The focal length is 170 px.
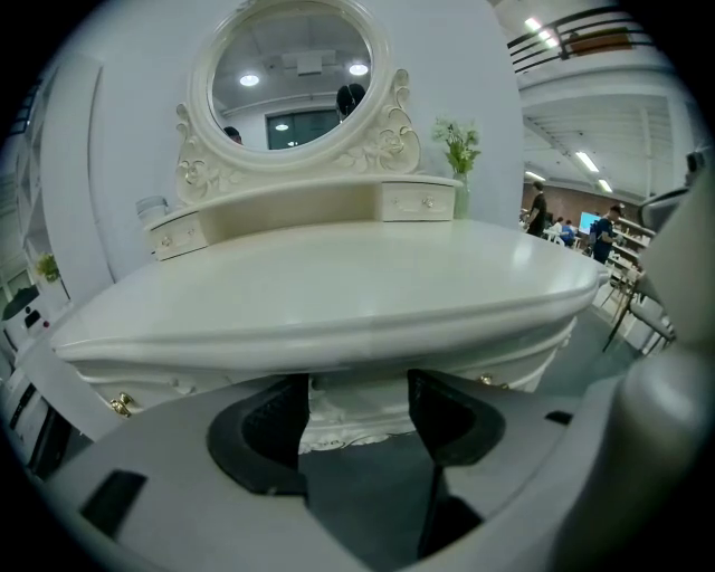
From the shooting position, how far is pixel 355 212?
369mm

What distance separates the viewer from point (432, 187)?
29.7cm

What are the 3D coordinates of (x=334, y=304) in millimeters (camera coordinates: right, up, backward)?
(-14, -10, -89)

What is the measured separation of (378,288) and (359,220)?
12.72 inches

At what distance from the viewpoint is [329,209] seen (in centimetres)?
36.1

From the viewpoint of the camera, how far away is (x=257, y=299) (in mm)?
83

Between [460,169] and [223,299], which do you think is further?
[460,169]

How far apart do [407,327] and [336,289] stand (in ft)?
0.126

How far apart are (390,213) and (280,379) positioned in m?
0.333

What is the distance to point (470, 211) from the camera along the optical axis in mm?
492

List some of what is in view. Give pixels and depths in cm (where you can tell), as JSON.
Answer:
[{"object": "oval mirror", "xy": [294, 73]}, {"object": "tabletop", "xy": [334, 292], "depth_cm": 7.9}]

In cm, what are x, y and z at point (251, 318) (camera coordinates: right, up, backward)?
(-6.0, -1.8, -8.2)

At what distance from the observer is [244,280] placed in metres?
0.104

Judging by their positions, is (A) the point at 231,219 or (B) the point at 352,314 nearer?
(B) the point at 352,314

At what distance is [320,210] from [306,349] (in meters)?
0.369

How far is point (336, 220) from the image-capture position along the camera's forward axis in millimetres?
382

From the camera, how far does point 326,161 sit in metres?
0.342
